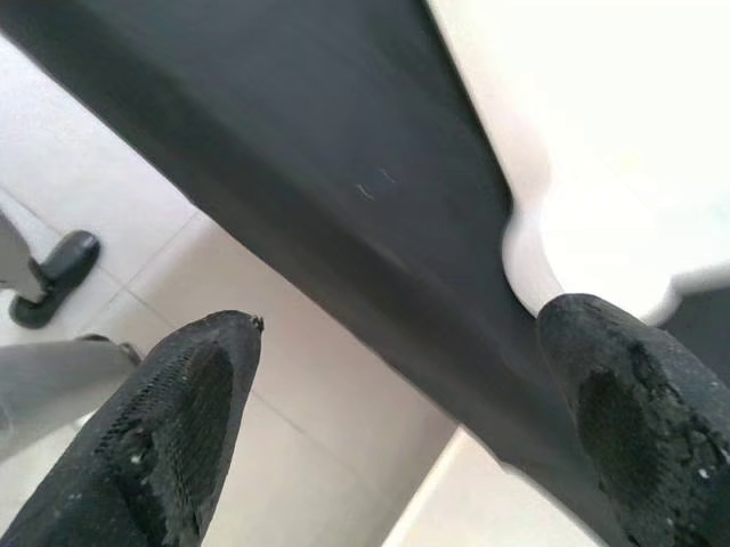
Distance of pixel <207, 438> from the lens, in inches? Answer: 3.0 in.
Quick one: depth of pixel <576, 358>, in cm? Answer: 8.6 cm from the camera.
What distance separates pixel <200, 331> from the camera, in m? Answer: Close to 0.085 m.
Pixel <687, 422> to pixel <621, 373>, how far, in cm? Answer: Around 1.2 cm.
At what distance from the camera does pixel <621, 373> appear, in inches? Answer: Roughly 2.8 in.
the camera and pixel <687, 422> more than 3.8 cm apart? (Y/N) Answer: Y
